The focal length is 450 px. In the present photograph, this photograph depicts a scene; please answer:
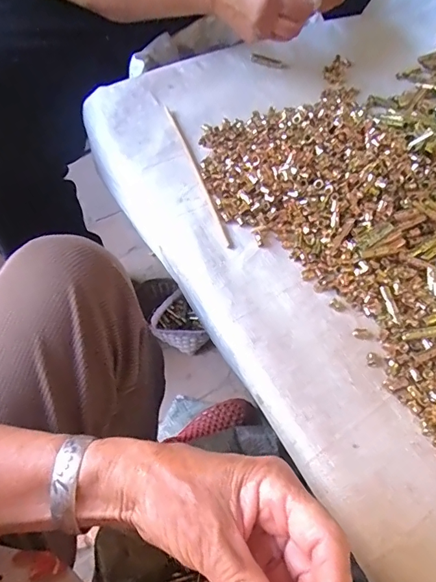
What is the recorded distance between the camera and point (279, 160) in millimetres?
475

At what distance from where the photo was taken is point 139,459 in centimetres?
25.1

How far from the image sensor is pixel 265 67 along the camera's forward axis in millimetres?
604

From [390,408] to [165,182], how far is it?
1.039ft

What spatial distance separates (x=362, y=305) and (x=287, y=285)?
0.072 meters

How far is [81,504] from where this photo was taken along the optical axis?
258mm

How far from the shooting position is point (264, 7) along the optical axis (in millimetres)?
488

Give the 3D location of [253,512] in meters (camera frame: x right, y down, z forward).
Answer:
(0.018, 0.112, 0.225)

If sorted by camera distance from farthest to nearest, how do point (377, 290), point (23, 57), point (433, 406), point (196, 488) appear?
point (23, 57)
point (377, 290)
point (433, 406)
point (196, 488)

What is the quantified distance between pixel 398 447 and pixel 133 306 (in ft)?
0.815

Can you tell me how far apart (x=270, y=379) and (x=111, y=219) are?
732 millimetres

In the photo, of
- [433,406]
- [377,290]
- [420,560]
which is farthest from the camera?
[377,290]

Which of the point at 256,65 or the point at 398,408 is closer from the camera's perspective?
the point at 398,408

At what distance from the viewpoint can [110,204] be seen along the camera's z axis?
1016mm

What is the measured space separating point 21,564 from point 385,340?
33.5 cm

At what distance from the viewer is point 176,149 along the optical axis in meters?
0.514

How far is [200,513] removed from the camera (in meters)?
0.217

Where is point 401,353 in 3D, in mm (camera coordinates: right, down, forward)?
(162, 55, 393)

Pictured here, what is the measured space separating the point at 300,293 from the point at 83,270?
200 mm

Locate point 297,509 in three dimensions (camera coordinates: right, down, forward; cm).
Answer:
(3.8, 10.4, 21.2)

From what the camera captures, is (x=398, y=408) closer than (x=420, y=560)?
No

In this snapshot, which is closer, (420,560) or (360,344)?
(420,560)

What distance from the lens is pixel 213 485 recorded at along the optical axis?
8.94 inches
